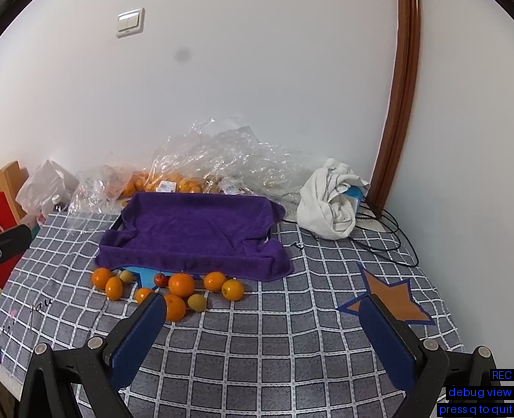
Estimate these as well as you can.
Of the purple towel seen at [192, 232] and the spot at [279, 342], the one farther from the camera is the purple towel seen at [192, 232].
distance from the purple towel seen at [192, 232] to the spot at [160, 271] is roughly 12 centimetres
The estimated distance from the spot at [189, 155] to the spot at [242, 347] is 51 centimetres.
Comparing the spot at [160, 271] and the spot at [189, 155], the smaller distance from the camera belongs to the spot at [160, 271].
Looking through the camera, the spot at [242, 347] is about 26 centimetres away.
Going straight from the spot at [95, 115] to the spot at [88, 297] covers 58 centimetres.
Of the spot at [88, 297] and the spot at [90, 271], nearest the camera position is the spot at [88, 297].
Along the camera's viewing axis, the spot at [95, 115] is 55 centimetres out.
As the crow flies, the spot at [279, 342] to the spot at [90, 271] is 37 centimetres.
